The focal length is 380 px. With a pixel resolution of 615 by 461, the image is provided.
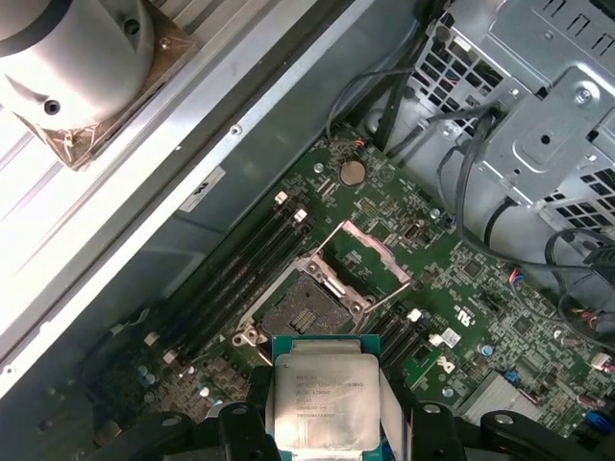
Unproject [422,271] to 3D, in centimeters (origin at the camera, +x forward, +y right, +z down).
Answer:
(30.4, 9.3, 2.9)

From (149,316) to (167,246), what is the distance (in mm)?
106

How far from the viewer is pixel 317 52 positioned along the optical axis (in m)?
0.16

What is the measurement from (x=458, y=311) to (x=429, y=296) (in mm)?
26

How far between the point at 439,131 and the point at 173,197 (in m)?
0.25

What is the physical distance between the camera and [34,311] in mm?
159

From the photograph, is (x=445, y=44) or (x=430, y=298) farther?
(x=430, y=298)

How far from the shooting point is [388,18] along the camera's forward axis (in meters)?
0.24

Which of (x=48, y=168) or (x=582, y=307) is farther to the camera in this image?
(x=48, y=168)

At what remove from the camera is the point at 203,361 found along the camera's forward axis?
302 millimetres

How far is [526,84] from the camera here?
232mm

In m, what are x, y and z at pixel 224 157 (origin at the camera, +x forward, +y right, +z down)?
(0.163, -0.035, -0.033)

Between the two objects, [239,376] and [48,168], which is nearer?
[239,376]

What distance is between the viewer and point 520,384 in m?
0.29

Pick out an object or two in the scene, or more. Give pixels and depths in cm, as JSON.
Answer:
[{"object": "cpu cover", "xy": [377, 248], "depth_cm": 30.5}, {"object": "motherboard", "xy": [461, 289], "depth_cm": 30.2}]

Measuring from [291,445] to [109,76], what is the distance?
30.1 centimetres

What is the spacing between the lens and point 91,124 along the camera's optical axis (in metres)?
0.33

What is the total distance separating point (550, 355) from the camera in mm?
297
